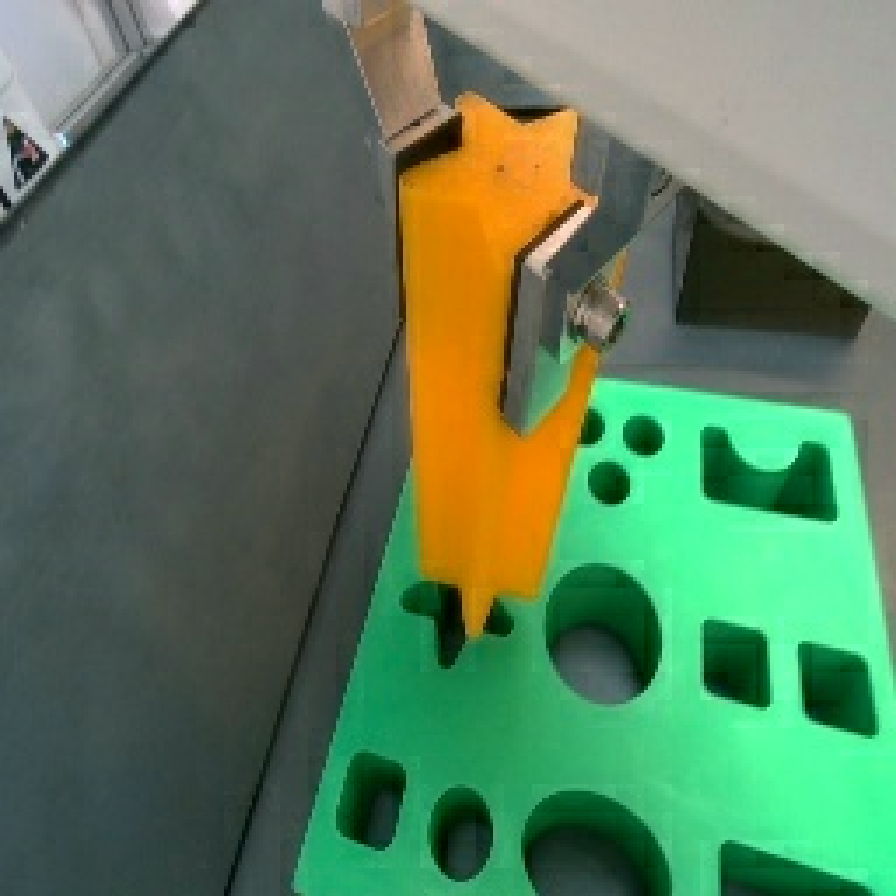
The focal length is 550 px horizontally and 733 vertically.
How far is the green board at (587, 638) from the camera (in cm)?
24.5
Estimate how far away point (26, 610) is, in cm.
24.0
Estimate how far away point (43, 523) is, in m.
0.252
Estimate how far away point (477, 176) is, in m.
0.127
